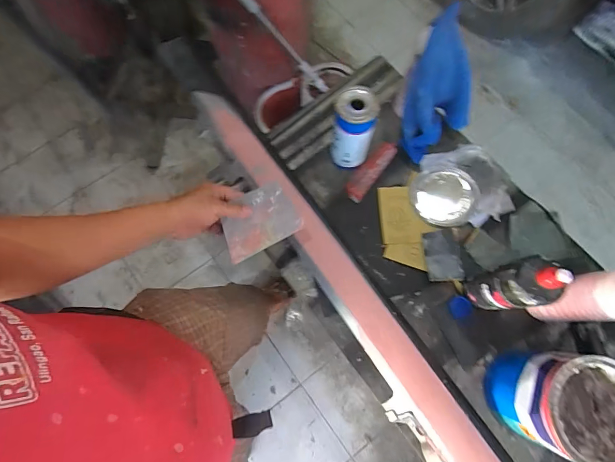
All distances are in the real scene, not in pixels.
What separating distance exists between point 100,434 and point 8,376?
83mm

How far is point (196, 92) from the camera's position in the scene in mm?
839

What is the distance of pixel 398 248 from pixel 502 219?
268 mm

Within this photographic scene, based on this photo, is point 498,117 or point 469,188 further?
point 498,117

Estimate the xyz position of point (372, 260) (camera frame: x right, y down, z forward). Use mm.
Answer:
(149, 67, 772)

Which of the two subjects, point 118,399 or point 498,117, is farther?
point 498,117

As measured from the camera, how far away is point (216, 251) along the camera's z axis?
1.38 meters

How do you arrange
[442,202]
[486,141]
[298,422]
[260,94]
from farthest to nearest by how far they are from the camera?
[486,141]
[260,94]
[298,422]
[442,202]

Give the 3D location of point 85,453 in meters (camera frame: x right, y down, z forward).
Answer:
(-0.150, 0.150, 0.229)

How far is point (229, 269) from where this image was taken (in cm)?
135.9

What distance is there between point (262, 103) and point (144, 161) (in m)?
0.59

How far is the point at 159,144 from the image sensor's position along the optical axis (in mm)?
1478

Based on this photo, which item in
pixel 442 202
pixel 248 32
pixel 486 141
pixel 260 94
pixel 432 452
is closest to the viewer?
pixel 432 452

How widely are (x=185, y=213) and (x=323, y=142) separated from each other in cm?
46.4

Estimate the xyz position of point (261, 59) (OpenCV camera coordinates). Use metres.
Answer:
(-0.172, -0.637, 1.263)

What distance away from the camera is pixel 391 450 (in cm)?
120.7

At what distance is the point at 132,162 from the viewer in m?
1.53

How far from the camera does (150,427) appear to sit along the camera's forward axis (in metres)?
0.28

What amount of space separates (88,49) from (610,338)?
167.8 cm

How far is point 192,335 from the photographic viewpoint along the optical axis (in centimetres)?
55.1

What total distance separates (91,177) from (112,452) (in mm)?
1596

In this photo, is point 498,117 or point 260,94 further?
point 498,117

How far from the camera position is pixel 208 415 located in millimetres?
354
